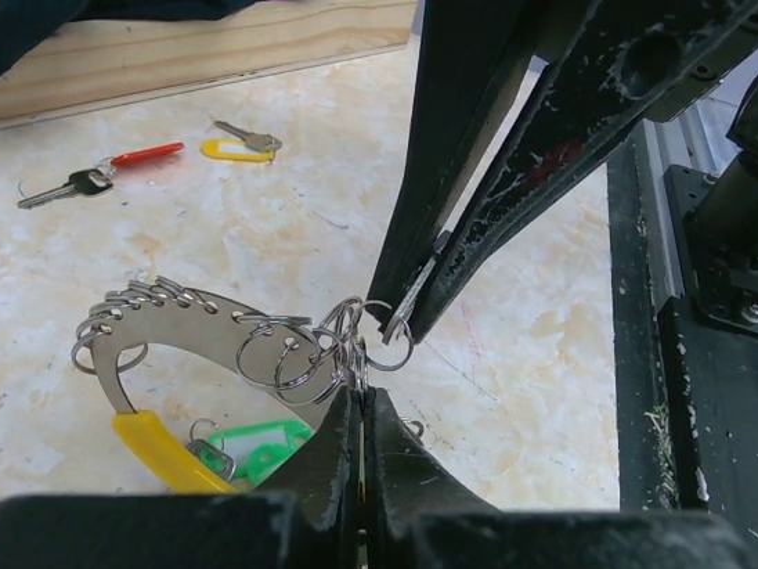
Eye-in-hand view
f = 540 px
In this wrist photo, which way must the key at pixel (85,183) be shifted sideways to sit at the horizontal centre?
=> Right
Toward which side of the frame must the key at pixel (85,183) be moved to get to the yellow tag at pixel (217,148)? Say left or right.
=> Right
